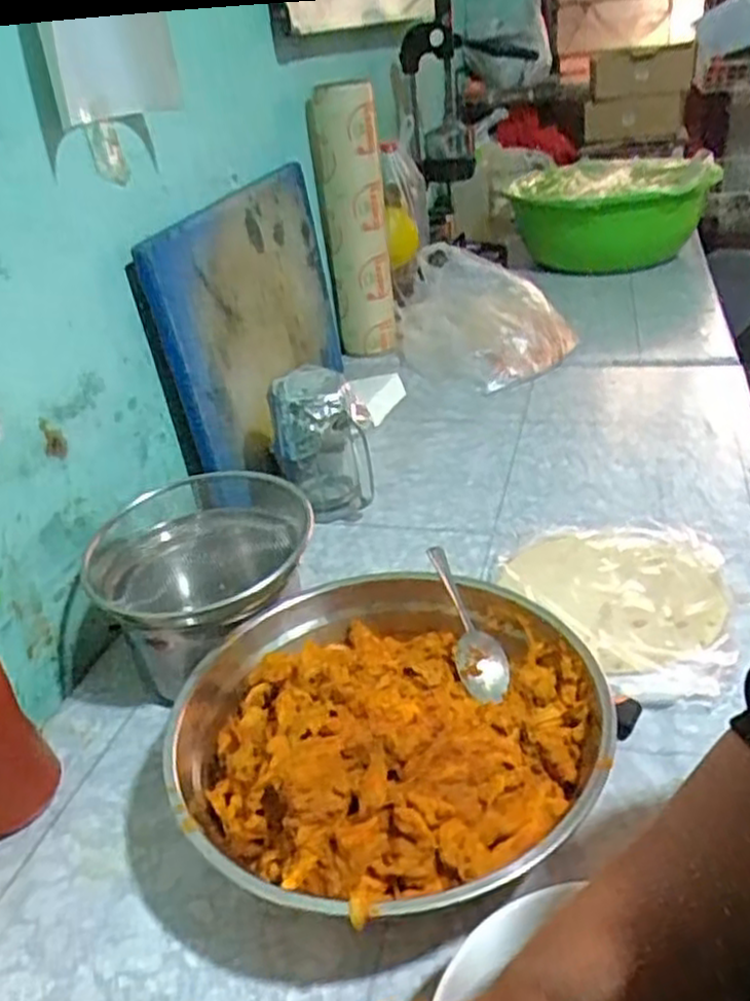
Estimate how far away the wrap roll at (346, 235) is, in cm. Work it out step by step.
Edge pixels: (337, 82), (367, 357)
True size parallel to the image plane: about 43.2 cm
Size in the image = sqrt((367 - 337)^2 + (357 - 82)^2) = 277 px
Focal length: about 770 px
Depth = focal length * true size / size in the image = 770 * 43.2 / 277 = 120.1 cm
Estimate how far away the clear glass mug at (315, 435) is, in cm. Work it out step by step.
Edge pixels: (305, 366), (335, 520)
True size parallel to the image plane: about 18.0 cm
Size in the image = sqrt((335 - 305)^2 + (520 - 366)^2) = 157 px
Depth = focal length * true size / size in the image = 770 * 18.0 / 157 = 88.3 cm
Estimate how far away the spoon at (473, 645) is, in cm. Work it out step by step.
Edge pixels: (441, 547), (493, 703)
True size parallel to the image plane: about 12.7 cm
Size in the image = sqrt((493 - 441)^2 + (703 - 547)^2) = 164 px
Depth = focal length * true size / size in the image = 770 * 12.7 / 164 = 59.6 cm
